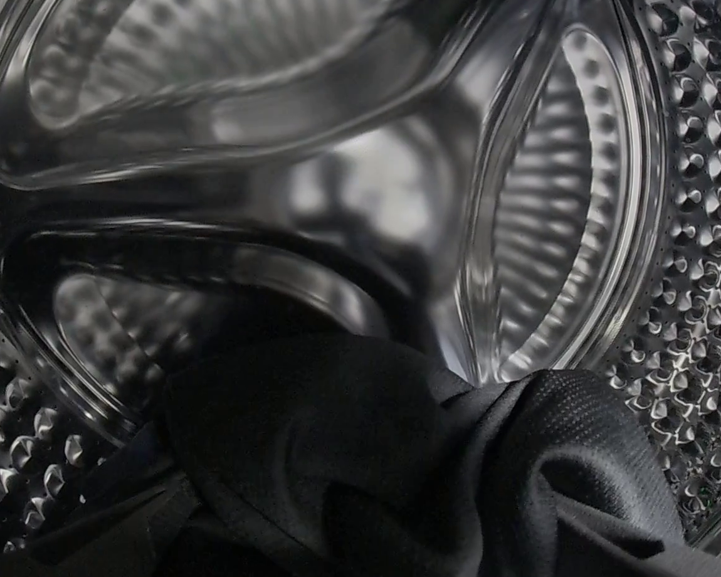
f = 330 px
Q: From where this photo was taken, how far away is point (309, 239)? Report lengths in centimetres. Tell me briefly.
A: 15.6cm or so.
Q: What's the range from the camera to the steel drum near (264, 32)? Report lengths in centimetres. Tell me briefly.
A: About 12.5cm.
Q: From the camera, how far is point (430, 48)? Report lengths in centimetres. Tell me briefly.
A: About 13.7cm.
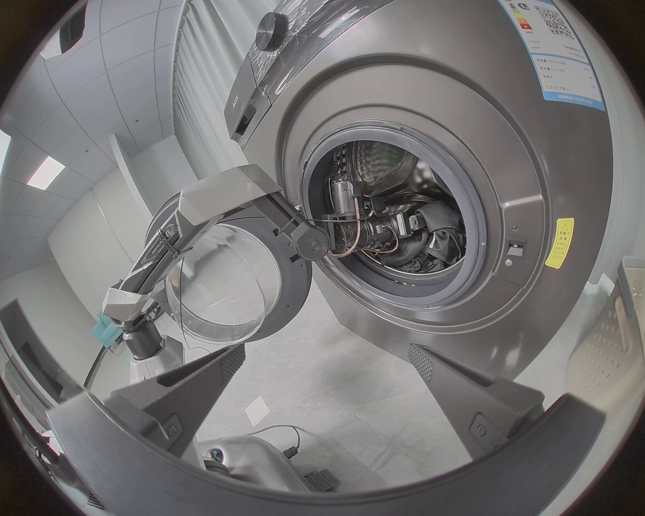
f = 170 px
Q: From where this photo was taken, how far away is the open door near (222, 282)? Report lengths in centimetres. Tell me briefly.
A: 40.2cm or so.
Q: What's the range from the camera to point (240, 268)? Report lengths in centimetres. Tell me briefly.
A: About 39.7cm.
Q: From the camera, how far is point (250, 397)? Report lengths in centimetres. Tell me briefly.
A: About 56.4cm.
